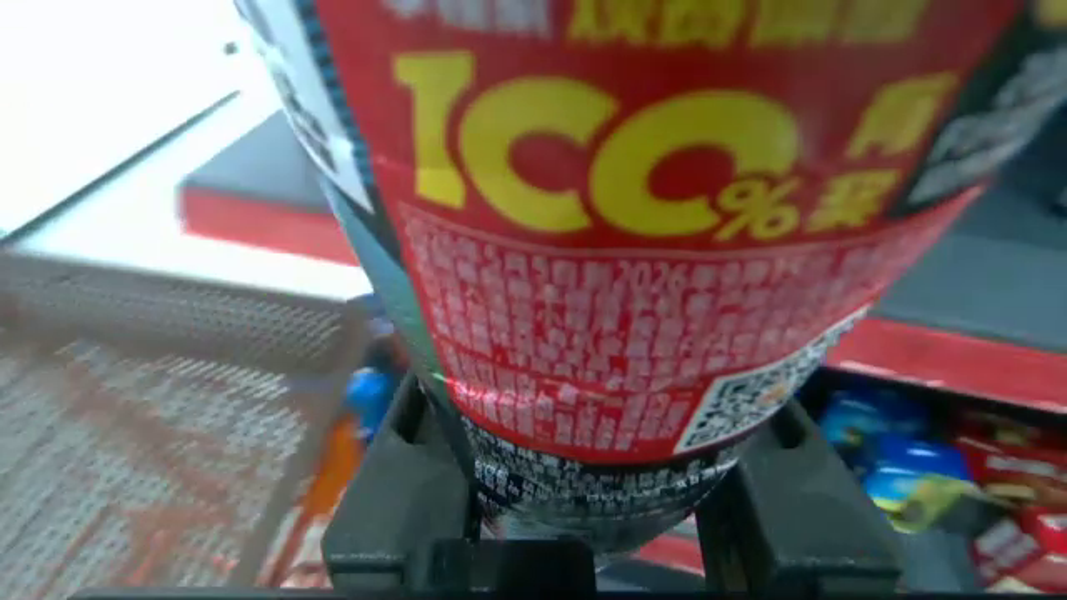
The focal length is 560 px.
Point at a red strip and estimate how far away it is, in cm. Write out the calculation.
Location: (227, 217)
Edge pixels: (265, 247), (273, 206)
Size in the image = sqrt((273 - 265)**2 + (247 - 206)**2) = 42 px
True size ~ 3.7 cm
Depth = focal length * true size / size in the image = 560 * 3.7 / 42 = 49.3 cm
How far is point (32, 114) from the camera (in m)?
1.572
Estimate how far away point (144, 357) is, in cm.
47.6
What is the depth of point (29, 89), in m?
1.557
